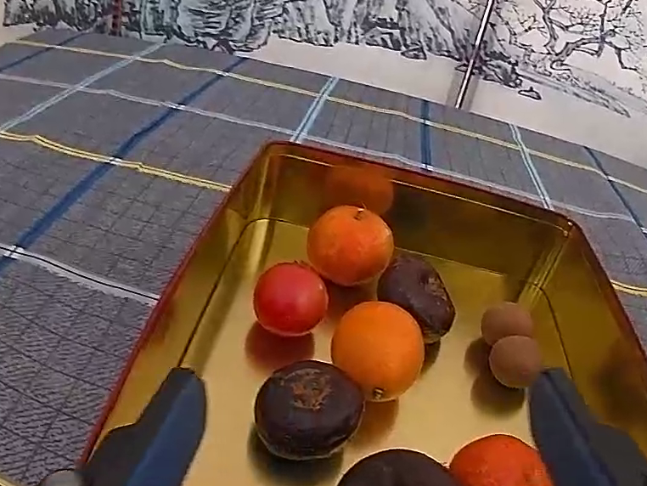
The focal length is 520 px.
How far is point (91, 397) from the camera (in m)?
0.17
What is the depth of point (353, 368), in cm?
18.4
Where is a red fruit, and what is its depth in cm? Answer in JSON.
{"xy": [289, 298], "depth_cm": 20.4}
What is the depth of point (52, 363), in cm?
17.0
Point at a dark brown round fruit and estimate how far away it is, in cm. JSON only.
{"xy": [407, 283], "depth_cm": 22.3}
